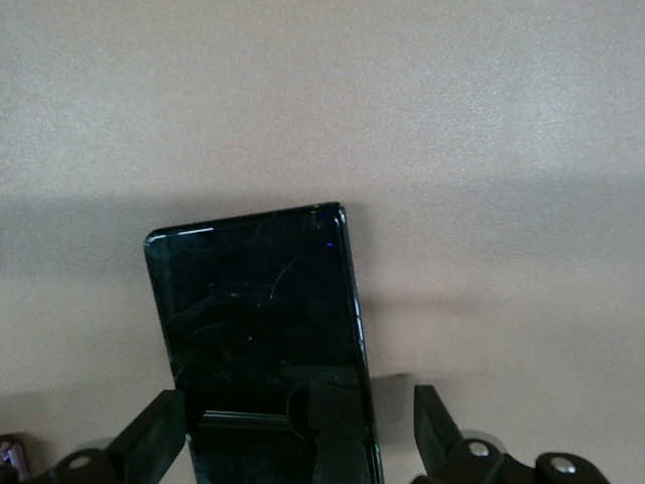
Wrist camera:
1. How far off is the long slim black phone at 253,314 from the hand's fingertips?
51 millimeters.
